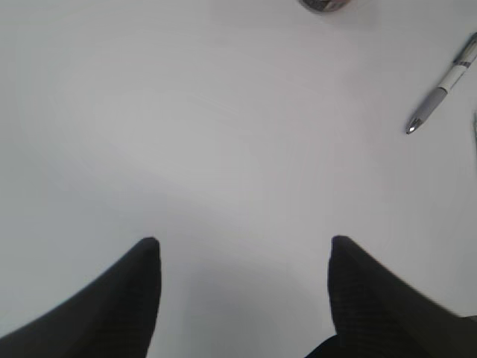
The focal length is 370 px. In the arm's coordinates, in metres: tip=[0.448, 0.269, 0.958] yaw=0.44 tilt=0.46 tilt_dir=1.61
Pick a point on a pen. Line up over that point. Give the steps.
Pen: at (466, 57)
Going straight down, the gripper lands at: (199, 217)
Error right in the picture ~ 0.246 m
Error up in the picture ~ 0.146 m
Picture right, in the arm's axes = (cos(yaw), sin(yaw)) = (cos(0.44), sin(0.44)) = (0.905, 0.426)
Picture up, in the arm's axes = (-sin(yaw), cos(yaw)) = (-0.426, 0.905)
Move = error right * picture right + error up * picture up = 0.246 * (0.905, 0.426) + 0.146 * (-0.426, 0.905) = (0.160, 0.237) m
New position = tip + move = (0.448, 0.269) + (0.160, 0.237) = (0.608, 0.506) m
Length of the move = sqrt(0.160**2 + 0.237**2) = 0.286 m
Lined up before moving (within 0.02 m)? 0.286 >= 0.02, so no
